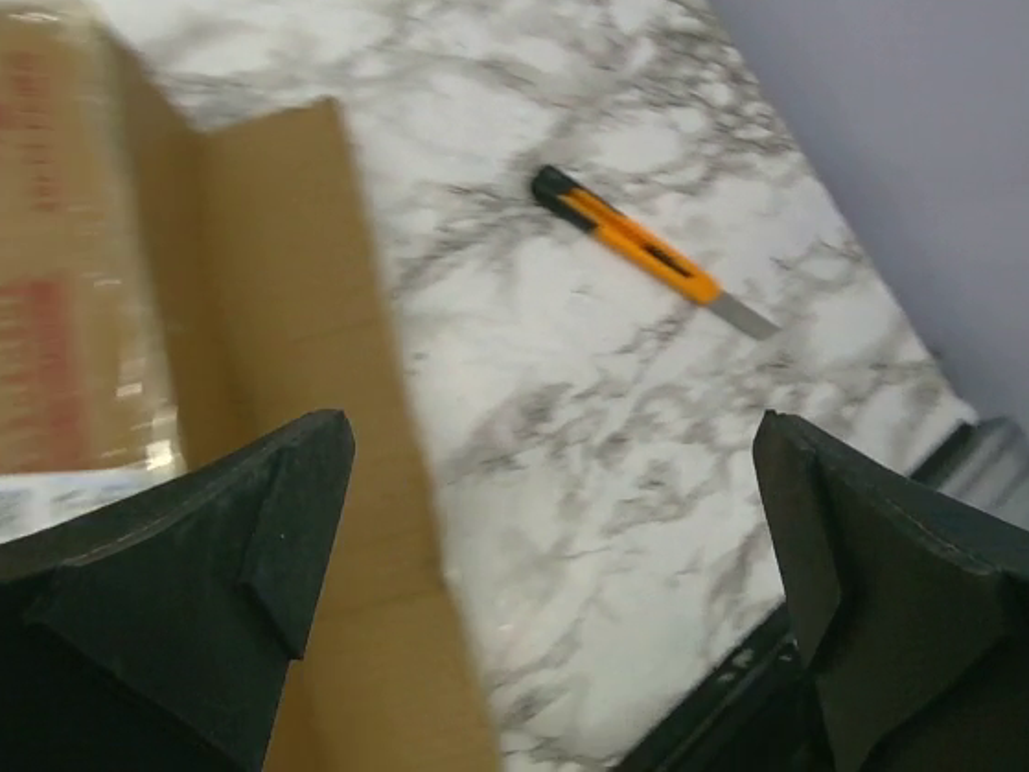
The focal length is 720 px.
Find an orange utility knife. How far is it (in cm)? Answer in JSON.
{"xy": [553, 187], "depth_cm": 49.4}
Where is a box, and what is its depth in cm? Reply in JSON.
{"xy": [251, 236], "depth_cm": 39.3}
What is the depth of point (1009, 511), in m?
0.602
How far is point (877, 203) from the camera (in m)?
0.610
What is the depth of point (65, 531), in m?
0.085
